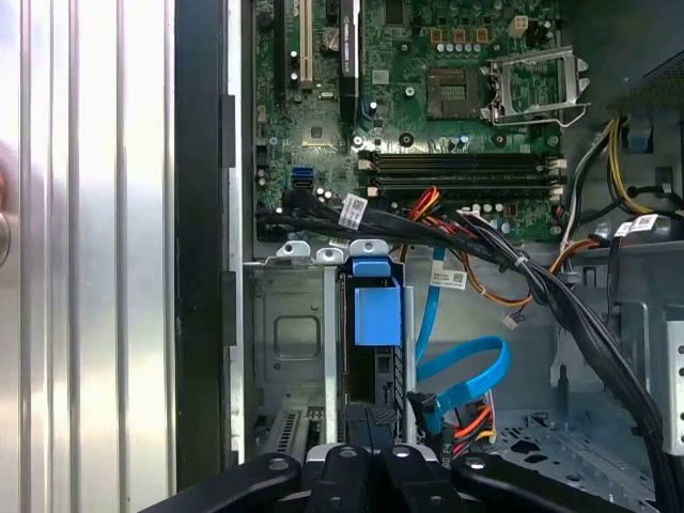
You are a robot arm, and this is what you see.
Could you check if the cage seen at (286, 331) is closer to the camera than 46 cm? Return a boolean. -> true
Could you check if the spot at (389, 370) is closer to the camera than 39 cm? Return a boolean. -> true
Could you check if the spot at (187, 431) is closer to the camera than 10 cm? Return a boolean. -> false
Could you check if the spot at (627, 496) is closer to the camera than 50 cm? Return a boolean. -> true
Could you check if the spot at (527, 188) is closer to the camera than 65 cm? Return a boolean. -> true
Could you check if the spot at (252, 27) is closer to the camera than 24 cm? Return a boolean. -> false
